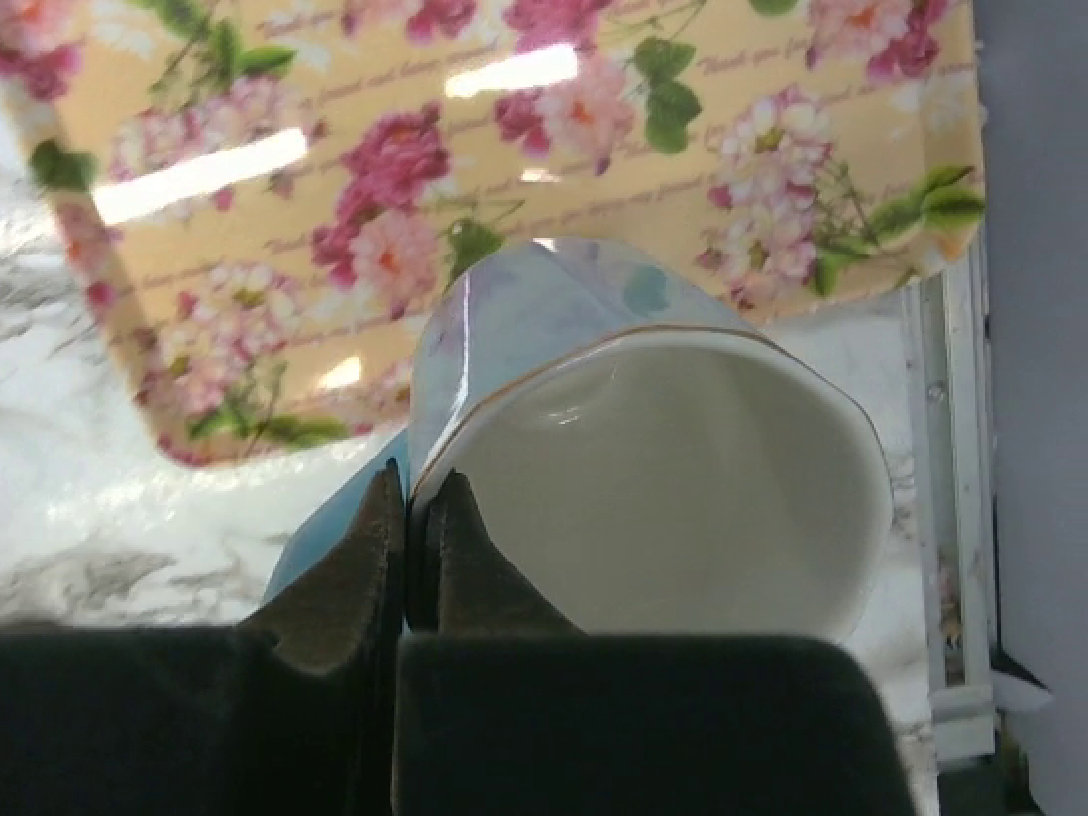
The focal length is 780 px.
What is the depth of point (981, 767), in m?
0.36
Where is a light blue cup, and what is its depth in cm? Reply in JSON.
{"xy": [672, 478], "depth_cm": 19.5}
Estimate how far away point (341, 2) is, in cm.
24.7
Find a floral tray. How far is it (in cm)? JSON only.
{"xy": [316, 143], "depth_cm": 26.1}
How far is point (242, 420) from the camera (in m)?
0.29
